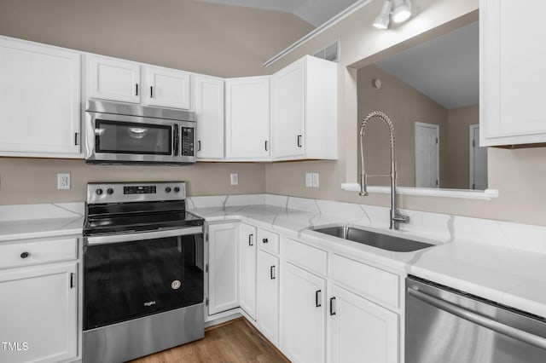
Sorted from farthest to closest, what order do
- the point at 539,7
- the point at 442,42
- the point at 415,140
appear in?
the point at 415,140, the point at 442,42, the point at 539,7

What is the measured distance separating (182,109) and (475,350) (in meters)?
2.44

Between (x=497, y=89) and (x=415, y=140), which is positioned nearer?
(x=497, y=89)

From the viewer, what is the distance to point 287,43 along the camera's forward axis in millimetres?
3441

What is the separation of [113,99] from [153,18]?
1022 mm

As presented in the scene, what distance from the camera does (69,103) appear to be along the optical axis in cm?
209

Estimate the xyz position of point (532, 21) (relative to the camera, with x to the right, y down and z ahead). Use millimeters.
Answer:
(922, -568, 1050)

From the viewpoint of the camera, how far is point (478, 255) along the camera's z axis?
1.26 metres

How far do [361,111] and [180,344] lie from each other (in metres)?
3.36

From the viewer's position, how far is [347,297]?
1.43 metres

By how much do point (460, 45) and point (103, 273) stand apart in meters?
4.48

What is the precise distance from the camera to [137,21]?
268cm

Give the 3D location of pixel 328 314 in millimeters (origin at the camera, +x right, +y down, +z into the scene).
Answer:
(289, 697, 1555)

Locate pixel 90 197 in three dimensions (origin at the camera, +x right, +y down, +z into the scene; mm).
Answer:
(-1462, 126, 2363)

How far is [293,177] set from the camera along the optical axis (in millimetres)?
2938

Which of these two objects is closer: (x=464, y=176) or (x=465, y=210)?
(x=465, y=210)

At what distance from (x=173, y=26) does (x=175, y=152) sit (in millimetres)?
1334

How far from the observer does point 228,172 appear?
3123 millimetres

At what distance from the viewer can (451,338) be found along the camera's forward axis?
1016 mm

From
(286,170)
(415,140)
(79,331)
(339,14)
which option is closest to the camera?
(79,331)

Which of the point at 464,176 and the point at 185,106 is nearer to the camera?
the point at 185,106

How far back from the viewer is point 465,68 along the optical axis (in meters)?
4.14

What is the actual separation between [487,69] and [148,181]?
8.27 ft
